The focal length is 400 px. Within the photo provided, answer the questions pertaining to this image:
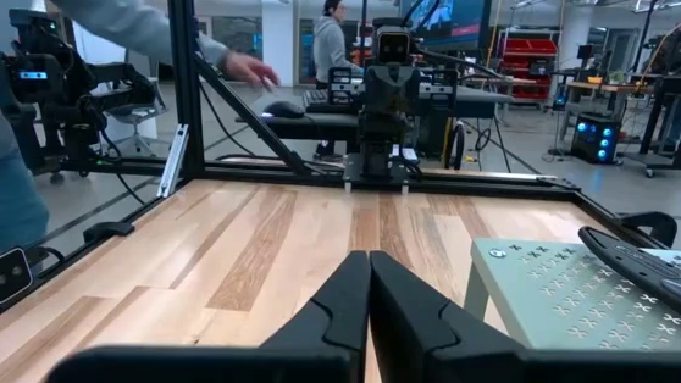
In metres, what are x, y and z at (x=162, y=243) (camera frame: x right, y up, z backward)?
(-0.234, -0.068, -0.515)

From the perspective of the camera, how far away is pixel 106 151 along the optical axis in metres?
0.826

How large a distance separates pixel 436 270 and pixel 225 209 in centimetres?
34.5

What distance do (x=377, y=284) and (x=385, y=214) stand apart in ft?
1.856

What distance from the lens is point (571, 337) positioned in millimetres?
165

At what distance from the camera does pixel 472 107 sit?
3.601 ft

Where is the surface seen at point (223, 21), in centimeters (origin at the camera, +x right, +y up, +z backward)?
(-132.1, 192.4, -449.4)

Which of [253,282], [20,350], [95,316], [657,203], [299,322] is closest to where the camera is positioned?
[299,322]

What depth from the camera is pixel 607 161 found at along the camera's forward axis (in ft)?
13.308

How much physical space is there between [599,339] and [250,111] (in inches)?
26.00

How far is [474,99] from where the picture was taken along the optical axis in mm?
1087

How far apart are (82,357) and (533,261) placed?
23.5 centimetres

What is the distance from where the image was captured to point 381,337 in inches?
3.44

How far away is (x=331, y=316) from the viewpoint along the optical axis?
6.7cm

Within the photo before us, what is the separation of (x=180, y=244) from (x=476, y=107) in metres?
0.876

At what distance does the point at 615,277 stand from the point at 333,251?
342 millimetres

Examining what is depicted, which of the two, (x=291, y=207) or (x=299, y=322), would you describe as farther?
(x=291, y=207)

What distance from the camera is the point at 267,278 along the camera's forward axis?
44.6 cm

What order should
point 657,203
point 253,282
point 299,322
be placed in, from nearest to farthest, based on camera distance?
point 299,322
point 253,282
point 657,203

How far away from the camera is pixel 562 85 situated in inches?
175.29

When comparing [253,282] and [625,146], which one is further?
[625,146]

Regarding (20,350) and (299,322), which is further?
(20,350)

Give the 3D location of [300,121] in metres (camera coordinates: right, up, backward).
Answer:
(-0.110, 0.193, -1.098)
